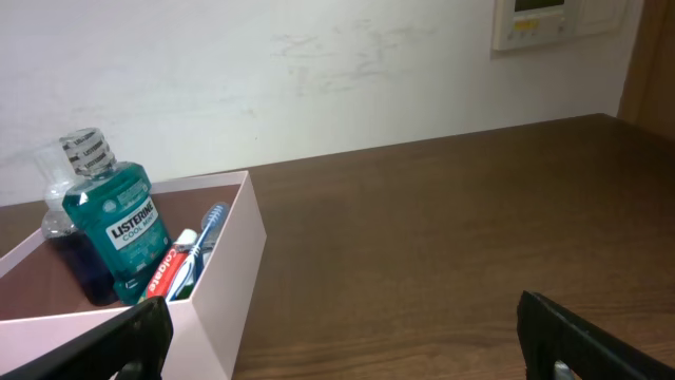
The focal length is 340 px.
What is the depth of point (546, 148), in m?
0.55
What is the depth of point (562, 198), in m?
0.42
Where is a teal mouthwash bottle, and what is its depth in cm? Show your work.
Location: (109, 206)
Opposite edges: (69, 134), (154, 270)
Size in the image = √((154 − 69)² + (270 − 134)²) = 160 px
Actual size ≈ 14.9 cm
Depth = focal length × actual size ÷ size in the image = 340 × 14.9 ÷ 160 = 31.7 cm
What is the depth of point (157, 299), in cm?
9.3
